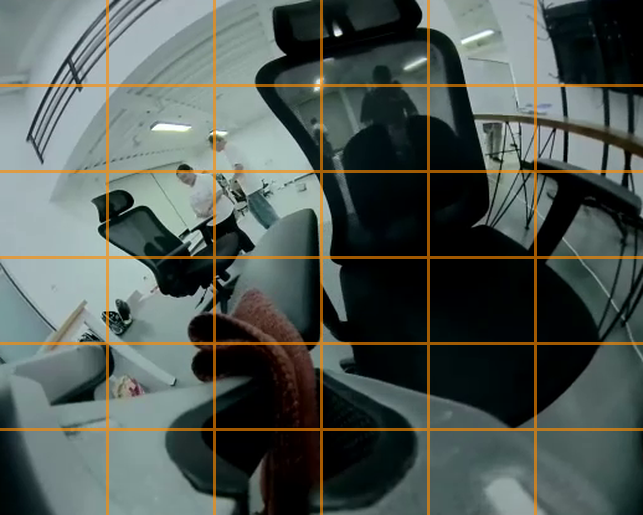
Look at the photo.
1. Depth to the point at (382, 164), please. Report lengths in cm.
roughly 41.5 cm
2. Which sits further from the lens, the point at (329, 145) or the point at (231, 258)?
the point at (231, 258)
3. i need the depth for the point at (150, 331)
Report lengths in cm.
roughly 141.8 cm
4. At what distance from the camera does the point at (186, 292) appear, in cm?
roughly 89.9 cm
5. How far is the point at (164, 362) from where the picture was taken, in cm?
roughly 99.8 cm
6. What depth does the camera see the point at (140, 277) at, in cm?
roughly 251.8 cm
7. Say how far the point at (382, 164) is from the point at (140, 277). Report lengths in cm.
roughly 405.6 cm
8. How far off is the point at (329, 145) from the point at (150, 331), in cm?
roughly 232.5 cm
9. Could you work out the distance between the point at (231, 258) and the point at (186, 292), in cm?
roughly 33.1 cm
